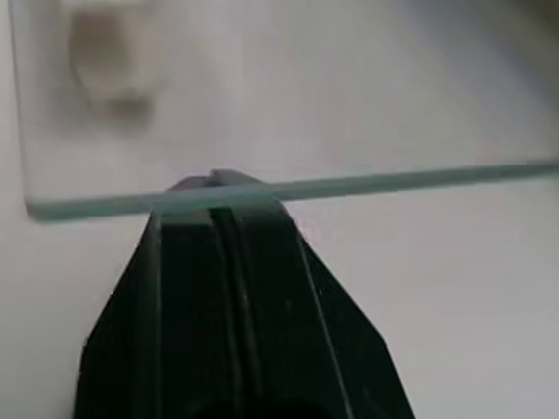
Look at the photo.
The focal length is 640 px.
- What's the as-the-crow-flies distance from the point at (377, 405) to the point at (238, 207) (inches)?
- 1.1 in
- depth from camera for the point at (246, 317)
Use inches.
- 2.5 in
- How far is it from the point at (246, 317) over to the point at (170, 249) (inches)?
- 0.5 in
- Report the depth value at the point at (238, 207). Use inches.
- 3.0 in
